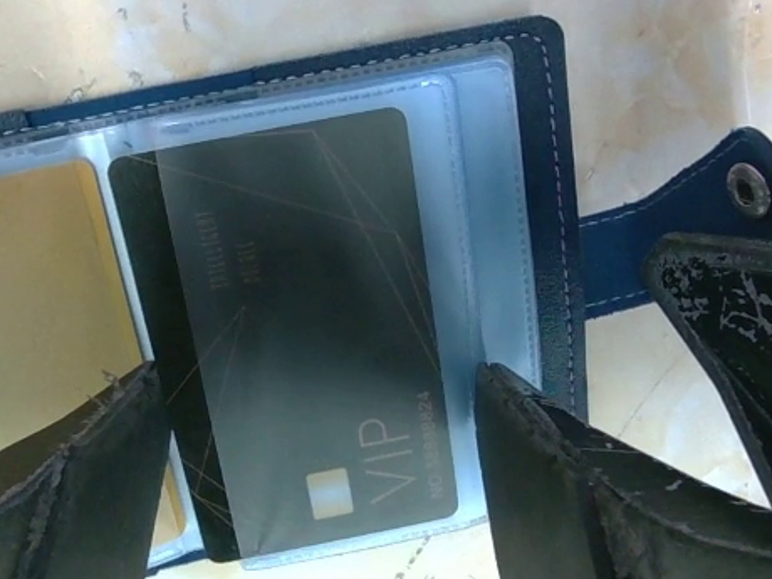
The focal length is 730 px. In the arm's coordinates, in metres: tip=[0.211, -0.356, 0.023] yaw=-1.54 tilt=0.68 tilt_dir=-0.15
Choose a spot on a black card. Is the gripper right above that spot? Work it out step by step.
Black card: at (294, 329)
Where the gripper would land: (317, 378)
Gap right in the picture ≈ -0.005 m
Gap up in the picture ≈ 0.010 m
Picture right, in the arm's axes = (cos(yaw), sin(yaw)) = (cos(-1.54), sin(-1.54)) = (0.031, -1.000)
Picture up, in the arm's axes = (-sin(yaw), cos(yaw)) = (1.000, 0.031)
Move = gap right × picture right + gap up × picture up = -0.005 × (0.031, -1.000) + 0.010 × (1.000, 0.031) = (0.010, 0.005) m
New position = tip + move = (0.211, -0.356) + (0.010, 0.005) = (0.221, -0.351) m
Distance to move = √(0.010² + 0.005²) = 0.011 m
Lined up (within 0.02 m)? 0.011 < 0.02, so yes
